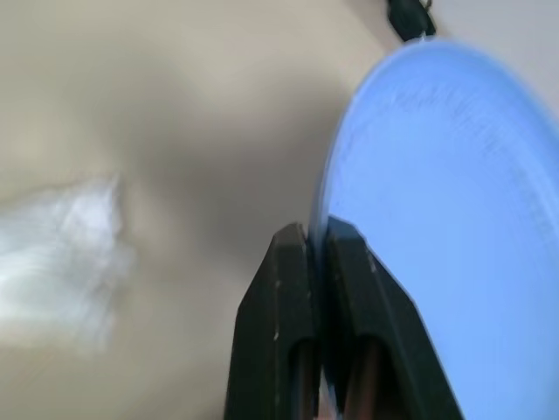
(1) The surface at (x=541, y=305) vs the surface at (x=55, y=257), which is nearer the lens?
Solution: The surface at (x=55, y=257).
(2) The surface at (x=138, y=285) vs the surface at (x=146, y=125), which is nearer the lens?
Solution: The surface at (x=138, y=285).
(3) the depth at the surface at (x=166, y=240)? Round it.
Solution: 17cm.
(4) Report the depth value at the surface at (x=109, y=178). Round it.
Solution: 17cm.
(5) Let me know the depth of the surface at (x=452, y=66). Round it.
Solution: 16cm.
